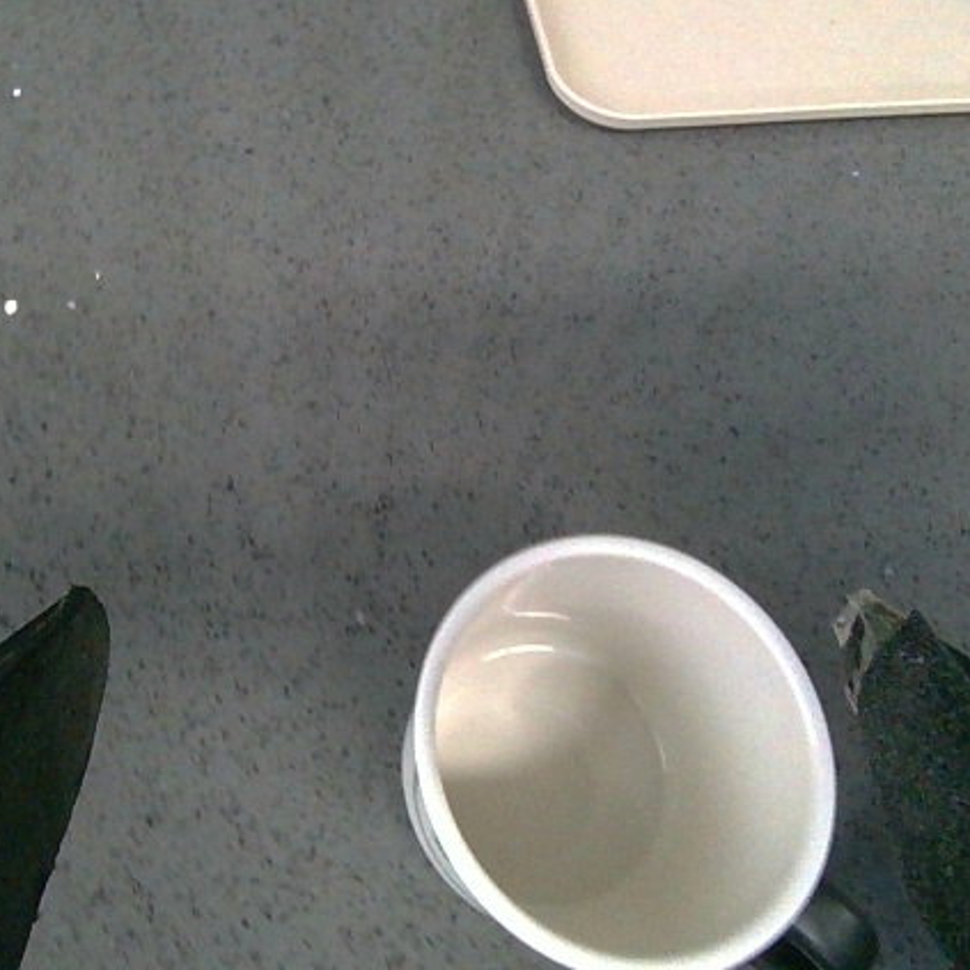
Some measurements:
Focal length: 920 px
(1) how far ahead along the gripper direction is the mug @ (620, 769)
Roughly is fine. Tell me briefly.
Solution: Something like 10 centimeters.
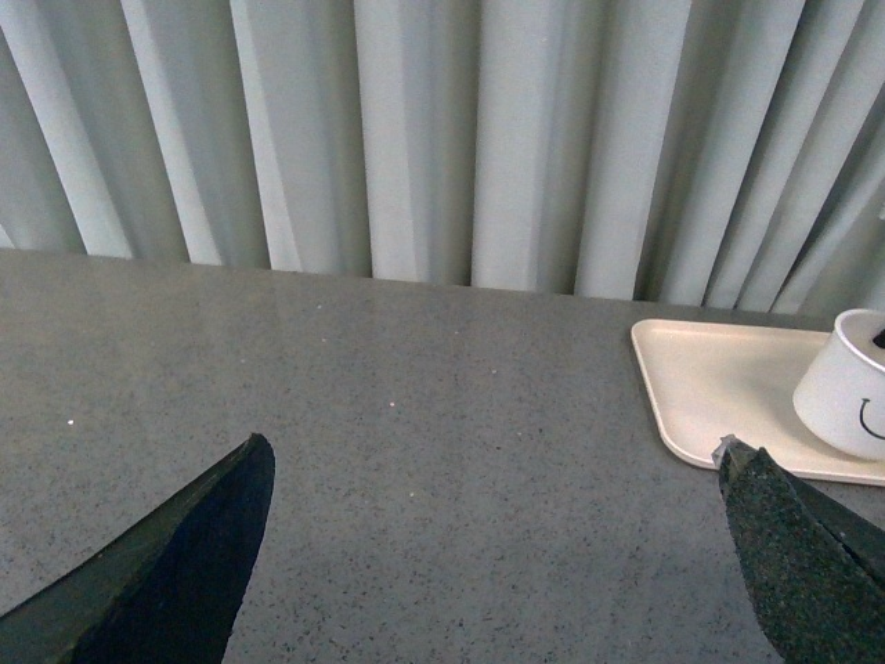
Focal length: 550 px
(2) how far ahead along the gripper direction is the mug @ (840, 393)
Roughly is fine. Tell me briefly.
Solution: Something like 25 centimeters.
